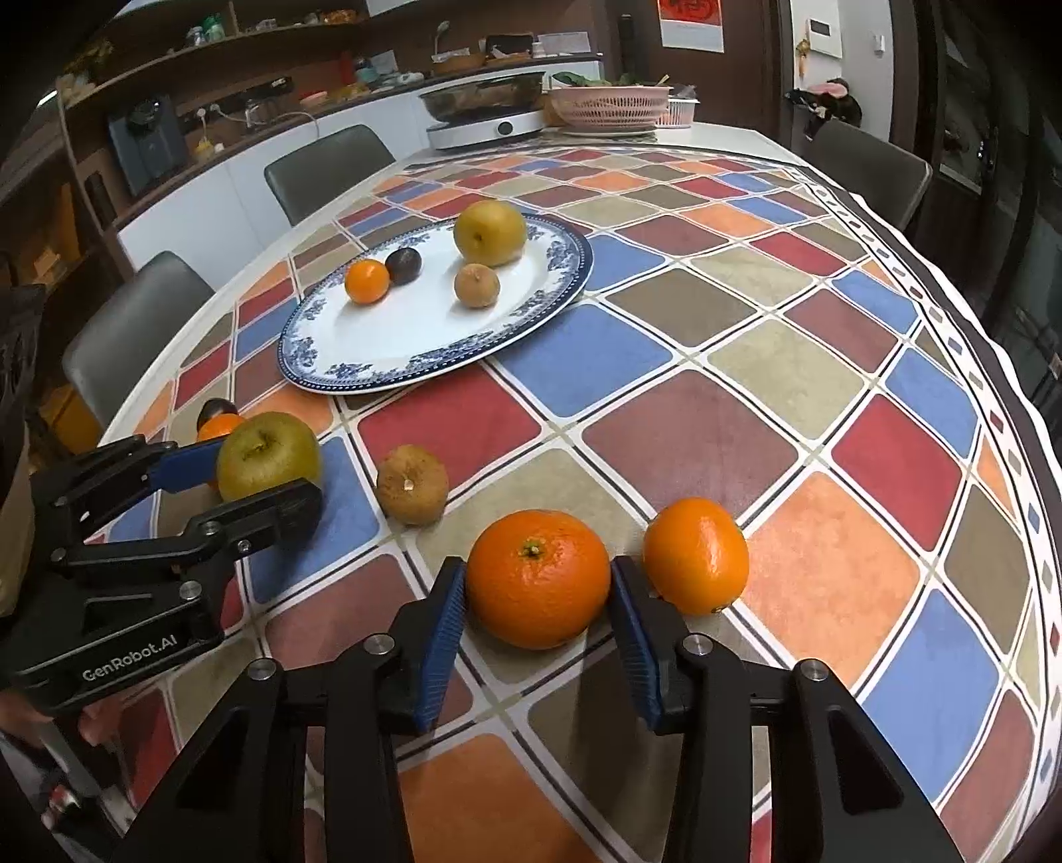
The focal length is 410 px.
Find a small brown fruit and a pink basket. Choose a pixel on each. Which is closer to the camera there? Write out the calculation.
Small brown fruit: pixel (411, 480), depth ≈ 13.4 cm
Pink basket: pixel (581, 106), depth ≈ 51.0 cm
Compare the depths: 13.4 < 51.0
Closer to the camera: small brown fruit
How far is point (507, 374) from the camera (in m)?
0.192
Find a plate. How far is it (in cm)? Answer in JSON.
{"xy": [337, 346], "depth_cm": 22.5}
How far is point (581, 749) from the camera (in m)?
0.096
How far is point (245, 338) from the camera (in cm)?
28.3
